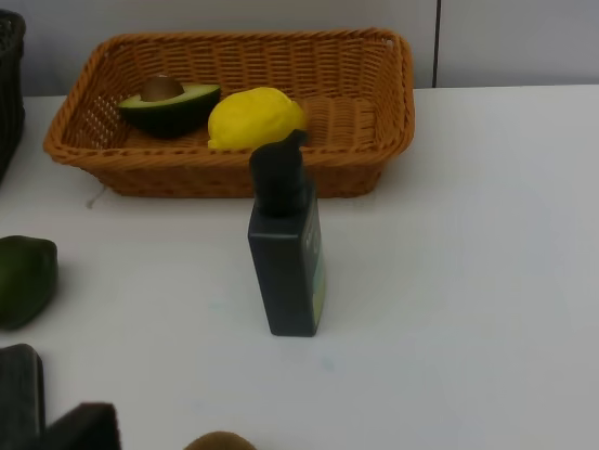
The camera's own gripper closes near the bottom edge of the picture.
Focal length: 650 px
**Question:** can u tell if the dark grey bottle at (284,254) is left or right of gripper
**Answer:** left

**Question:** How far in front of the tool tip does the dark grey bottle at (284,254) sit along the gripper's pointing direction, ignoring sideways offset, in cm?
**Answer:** 26.2cm

